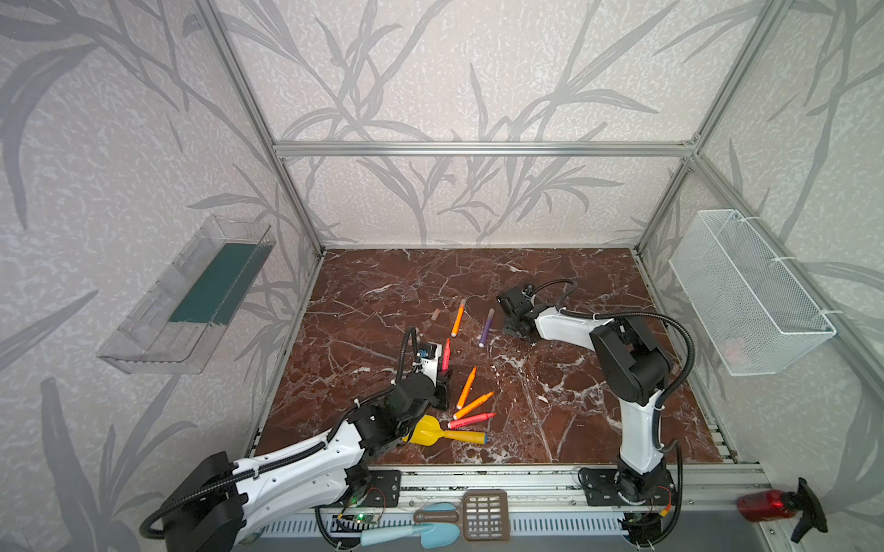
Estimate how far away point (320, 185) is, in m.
1.075
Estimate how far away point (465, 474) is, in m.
0.785
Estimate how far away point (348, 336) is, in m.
1.006
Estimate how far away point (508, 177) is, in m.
1.074
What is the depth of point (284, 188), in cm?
103.7
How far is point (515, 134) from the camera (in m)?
0.959
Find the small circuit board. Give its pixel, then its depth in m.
(363, 517), 0.718 m
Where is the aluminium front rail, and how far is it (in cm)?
(735, 503), 73.9 cm
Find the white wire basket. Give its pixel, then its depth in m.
(748, 327), 0.785 m
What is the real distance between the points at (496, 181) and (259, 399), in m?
0.935
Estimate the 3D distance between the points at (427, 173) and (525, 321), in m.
0.574
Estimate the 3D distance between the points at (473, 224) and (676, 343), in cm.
75.1
